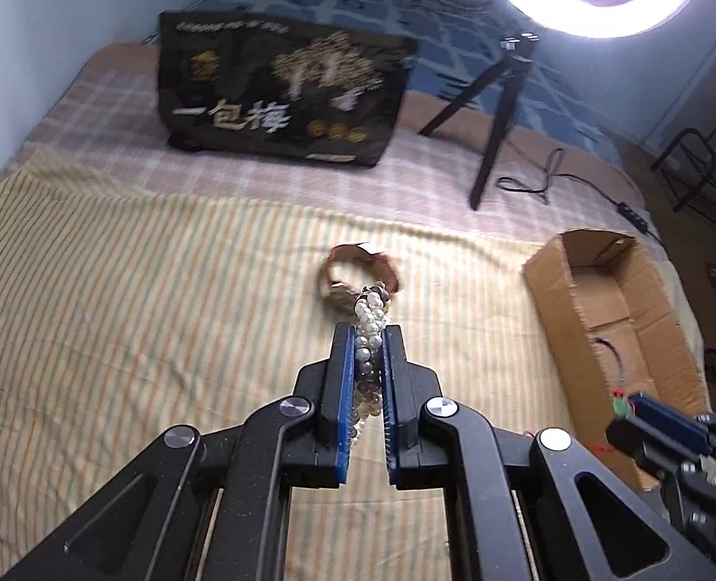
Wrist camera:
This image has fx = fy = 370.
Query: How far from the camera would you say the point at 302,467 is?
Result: 71 millimeters
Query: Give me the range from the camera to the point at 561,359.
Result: 303 millimeters
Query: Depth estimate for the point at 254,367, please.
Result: 253 millimeters
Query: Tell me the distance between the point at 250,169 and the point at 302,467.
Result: 324 millimeters
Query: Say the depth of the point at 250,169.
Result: 340 millimeters
